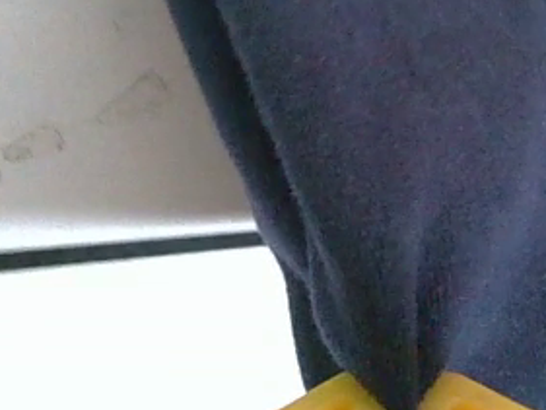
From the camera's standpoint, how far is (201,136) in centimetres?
16.2

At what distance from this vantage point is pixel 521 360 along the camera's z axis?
0.583 ft

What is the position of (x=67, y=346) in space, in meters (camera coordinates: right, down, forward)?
(-0.037, 0.026, 0.150)

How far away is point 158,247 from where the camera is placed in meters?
0.158

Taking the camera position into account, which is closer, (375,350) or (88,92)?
(375,350)

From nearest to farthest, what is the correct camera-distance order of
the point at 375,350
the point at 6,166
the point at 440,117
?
1. the point at 375,350
2. the point at 6,166
3. the point at 440,117

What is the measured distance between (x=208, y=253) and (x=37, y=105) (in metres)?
0.044

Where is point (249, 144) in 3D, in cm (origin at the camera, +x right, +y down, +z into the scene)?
(-0.4, -1.1, 14.6)

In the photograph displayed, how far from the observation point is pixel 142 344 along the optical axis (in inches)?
6.15

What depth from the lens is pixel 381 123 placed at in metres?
0.160

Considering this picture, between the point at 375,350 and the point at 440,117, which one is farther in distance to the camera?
the point at 440,117

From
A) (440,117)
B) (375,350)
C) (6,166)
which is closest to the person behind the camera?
(375,350)

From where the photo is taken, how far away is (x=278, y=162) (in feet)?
0.467

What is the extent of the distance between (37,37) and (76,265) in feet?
0.141

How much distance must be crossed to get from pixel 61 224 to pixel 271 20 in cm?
5.5

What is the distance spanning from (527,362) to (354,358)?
0.097m

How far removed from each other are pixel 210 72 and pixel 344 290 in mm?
59

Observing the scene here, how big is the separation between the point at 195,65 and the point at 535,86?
90mm

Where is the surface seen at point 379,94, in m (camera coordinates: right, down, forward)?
(0.023, -0.024, 0.162)

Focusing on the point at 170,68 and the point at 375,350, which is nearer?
the point at 375,350

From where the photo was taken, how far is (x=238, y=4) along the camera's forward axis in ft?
0.477

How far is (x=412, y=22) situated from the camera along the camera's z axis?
174 millimetres

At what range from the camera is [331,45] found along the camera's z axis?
0.518 feet
